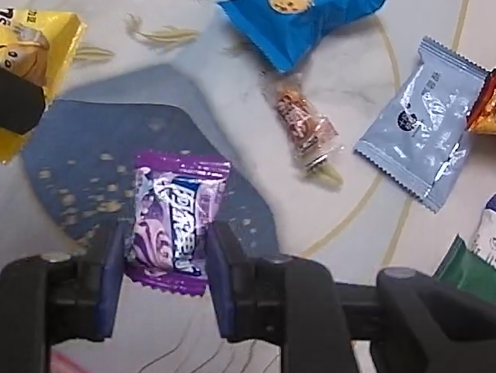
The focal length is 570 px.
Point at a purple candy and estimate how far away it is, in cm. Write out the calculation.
Location: (179, 192)
Edges: (170, 292), (183, 156)
Size in pixels = √((183 − 170)² + (292 − 156)²) = 137 px
Physical size ≈ 3.7 cm
Distance = focal length × physical size / size in pixels = 570 × 3.7 / 137 = 15.4 cm
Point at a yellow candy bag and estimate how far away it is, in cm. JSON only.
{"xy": [36, 45], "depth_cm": 19.9}
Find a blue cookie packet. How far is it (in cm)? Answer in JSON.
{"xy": [285, 17], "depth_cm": 32.1}
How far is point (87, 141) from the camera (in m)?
0.35
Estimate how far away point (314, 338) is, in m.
0.07
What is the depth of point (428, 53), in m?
0.31
